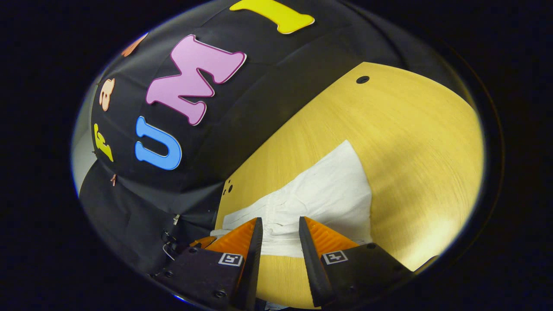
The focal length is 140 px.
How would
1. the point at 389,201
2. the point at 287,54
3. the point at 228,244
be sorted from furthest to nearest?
the point at 287,54 → the point at 389,201 → the point at 228,244

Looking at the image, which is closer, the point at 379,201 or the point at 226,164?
the point at 379,201

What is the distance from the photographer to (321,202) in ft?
0.803

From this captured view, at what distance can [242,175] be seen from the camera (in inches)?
26.06

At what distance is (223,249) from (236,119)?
20.41 inches

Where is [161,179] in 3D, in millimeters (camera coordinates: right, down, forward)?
(-754, 150, 663)

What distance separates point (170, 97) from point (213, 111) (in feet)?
0.648

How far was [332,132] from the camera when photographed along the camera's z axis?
341 mm

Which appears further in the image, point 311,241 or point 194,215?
point 194,215

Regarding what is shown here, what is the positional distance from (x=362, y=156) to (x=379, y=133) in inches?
2.63

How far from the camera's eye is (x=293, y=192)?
0.317m

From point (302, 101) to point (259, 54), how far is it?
0.269m

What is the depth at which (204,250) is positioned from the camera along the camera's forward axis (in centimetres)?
6.3

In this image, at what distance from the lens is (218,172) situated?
735 mm

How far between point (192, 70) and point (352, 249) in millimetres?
580

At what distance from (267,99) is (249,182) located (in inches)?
15.08

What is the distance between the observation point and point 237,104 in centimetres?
46.3

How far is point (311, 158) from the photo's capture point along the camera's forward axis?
351mm

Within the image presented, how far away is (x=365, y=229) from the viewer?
5.90 inches

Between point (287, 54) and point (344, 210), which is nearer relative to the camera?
point (344, 210)

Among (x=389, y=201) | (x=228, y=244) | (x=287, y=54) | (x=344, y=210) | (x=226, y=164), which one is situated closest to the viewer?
(x=228, y=244)

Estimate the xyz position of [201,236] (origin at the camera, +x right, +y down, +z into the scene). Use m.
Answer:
(-0.503, 0.584, 0.696)

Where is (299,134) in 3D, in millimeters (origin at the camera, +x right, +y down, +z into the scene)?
(77, -94, 464)
